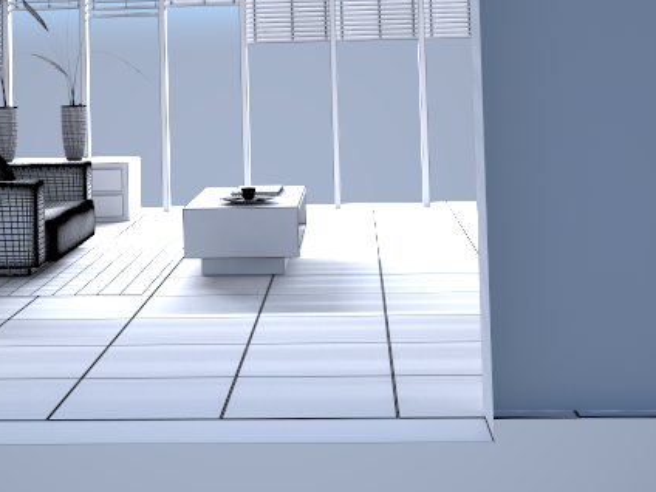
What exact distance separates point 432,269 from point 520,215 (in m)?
3.14

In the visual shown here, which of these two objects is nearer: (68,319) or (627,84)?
(627,84)

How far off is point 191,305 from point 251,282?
72 cm

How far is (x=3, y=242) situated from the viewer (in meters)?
7.78

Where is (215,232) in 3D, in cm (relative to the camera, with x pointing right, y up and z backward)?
(-63, 7, -775)

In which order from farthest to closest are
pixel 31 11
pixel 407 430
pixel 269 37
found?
1. pixel 269 37
2. pixel 31 11
3. pixel 407 430

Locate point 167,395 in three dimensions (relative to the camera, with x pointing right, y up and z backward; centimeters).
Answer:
(-59, -54, -517)

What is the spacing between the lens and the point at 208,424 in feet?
15.7

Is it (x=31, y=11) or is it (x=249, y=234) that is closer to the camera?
(x=249, y=234)

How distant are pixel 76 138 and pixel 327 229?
224 cm

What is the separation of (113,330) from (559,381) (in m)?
2.31

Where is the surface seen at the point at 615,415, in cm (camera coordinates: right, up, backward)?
(96, -55, -482)

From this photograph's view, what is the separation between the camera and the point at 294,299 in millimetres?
7083

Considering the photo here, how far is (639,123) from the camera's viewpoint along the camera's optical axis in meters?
4.75

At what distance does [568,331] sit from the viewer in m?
4.86

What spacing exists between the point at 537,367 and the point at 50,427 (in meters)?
1.67

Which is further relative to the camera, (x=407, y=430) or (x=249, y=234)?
(x=249, y=234)

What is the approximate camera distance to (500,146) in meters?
4.77

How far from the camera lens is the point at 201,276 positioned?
7861 millimetres

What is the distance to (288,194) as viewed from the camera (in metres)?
8.41

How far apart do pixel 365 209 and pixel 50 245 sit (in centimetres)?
355

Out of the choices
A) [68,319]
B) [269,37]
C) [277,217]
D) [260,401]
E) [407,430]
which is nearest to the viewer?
[407,430]

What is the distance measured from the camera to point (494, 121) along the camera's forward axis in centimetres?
476
